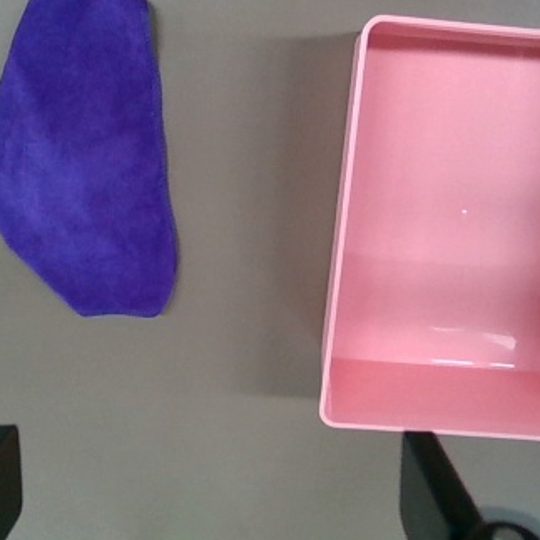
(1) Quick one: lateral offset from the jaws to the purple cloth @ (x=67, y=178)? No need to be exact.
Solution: Left 15 cm
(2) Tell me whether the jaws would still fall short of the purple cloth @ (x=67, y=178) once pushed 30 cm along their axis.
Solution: Yep
